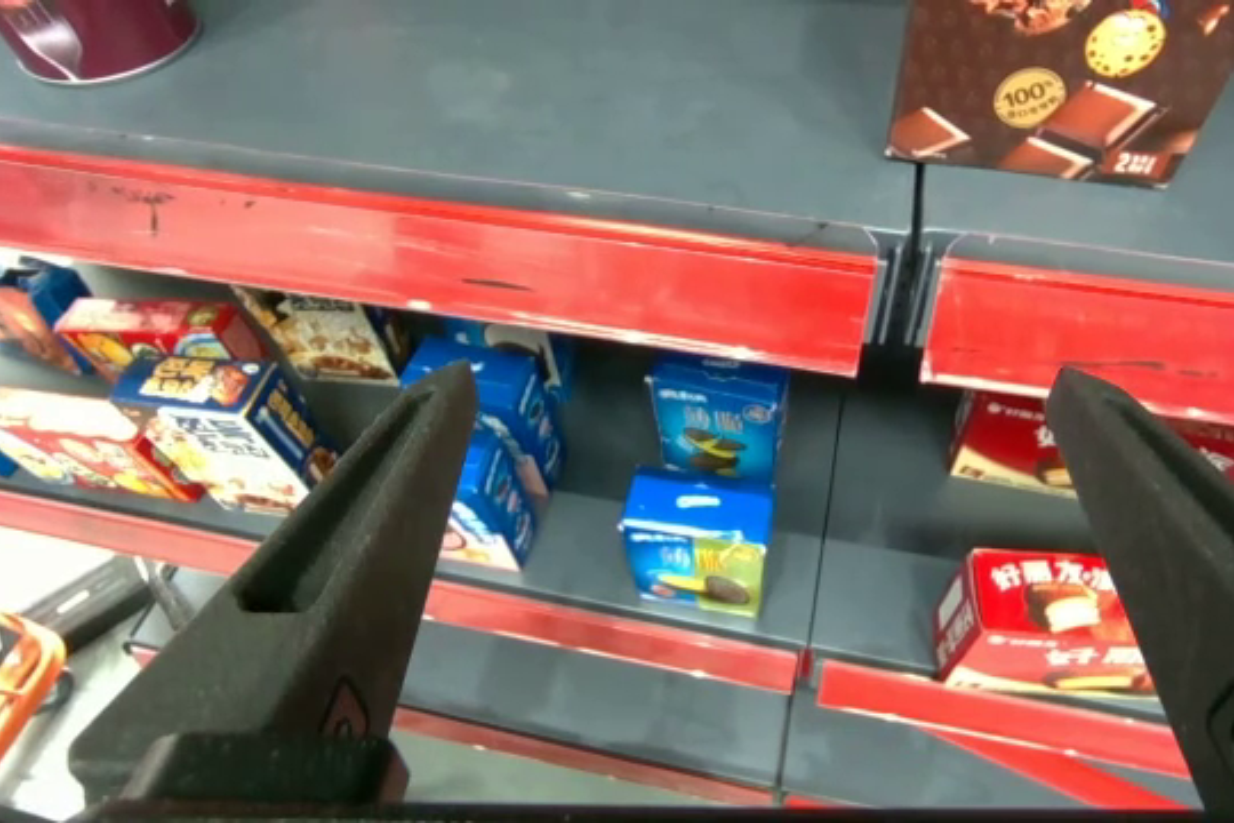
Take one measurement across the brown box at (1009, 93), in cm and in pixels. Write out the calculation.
Actual size ≈ 8.7 cm
Edge pixels: (896, 93), (1219, 93)
Apparent size = 1219 − 896 = 323 px
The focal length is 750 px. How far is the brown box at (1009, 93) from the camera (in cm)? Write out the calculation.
Distance = focal length × actual size ÷ apparent size = 750 × 8.7 ÷ 323 = 20.2 cm
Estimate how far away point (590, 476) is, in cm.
66.5
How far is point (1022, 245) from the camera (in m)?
0.220
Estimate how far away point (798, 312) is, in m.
0.241
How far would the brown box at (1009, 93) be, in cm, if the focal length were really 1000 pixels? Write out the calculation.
Distance = focal length × actual size ÷ apparent size = 1000 × 8.7 ÷ 323 = 26.9 cm
